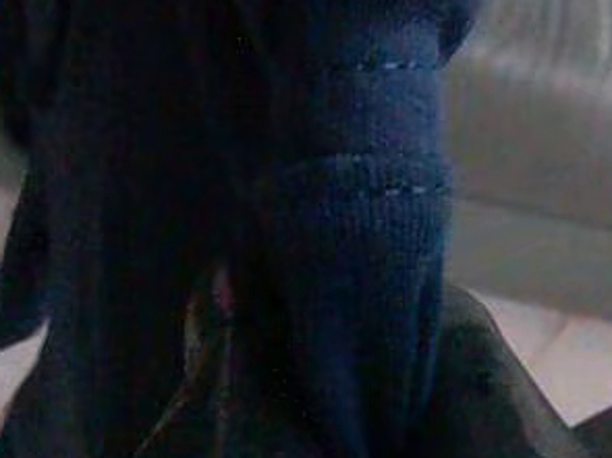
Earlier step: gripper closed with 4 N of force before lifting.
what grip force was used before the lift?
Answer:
The gripper closed with 4 N of force.
Depth reading at the point at [310, 152]?
Answer:
0.066 m
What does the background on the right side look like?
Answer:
There's a blurry grey surface with a paler, tile-like area below it.
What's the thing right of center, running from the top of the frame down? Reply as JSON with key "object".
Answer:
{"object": "dark blue ribbed fabric"}
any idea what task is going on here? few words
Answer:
Probably handling clothing or fabric
